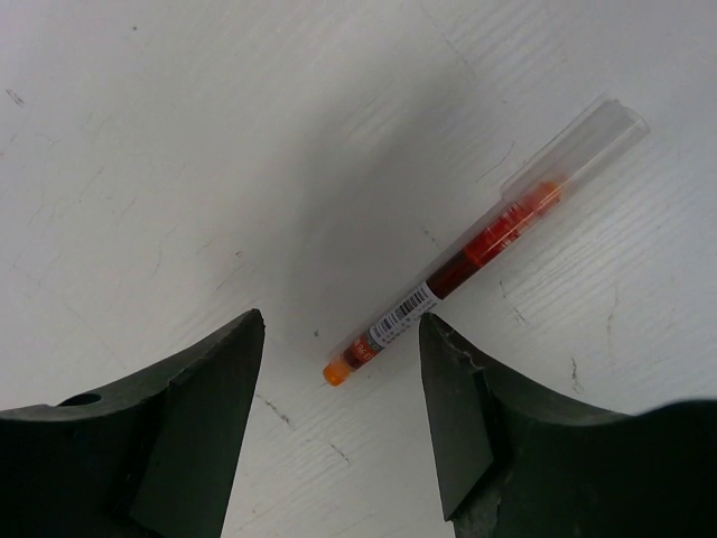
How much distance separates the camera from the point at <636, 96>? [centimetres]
13.6 centimetres
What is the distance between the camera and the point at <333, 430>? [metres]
0.197 metres
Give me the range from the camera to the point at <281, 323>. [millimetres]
182 millimetres
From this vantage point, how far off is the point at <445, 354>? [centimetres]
11.1 centimetres
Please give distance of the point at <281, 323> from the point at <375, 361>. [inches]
1.7 inches
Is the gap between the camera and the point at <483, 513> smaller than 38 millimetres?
no
